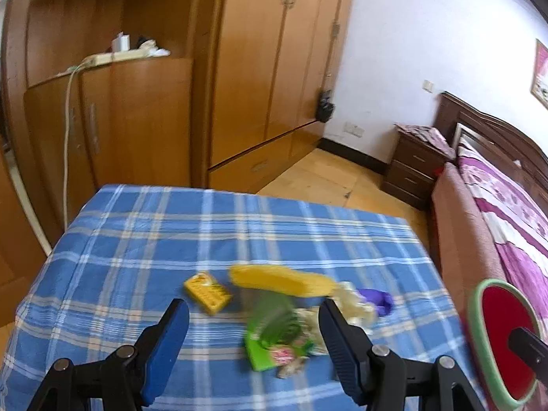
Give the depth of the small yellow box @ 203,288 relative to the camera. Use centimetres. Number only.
22.7

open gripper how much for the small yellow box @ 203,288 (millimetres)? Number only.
27

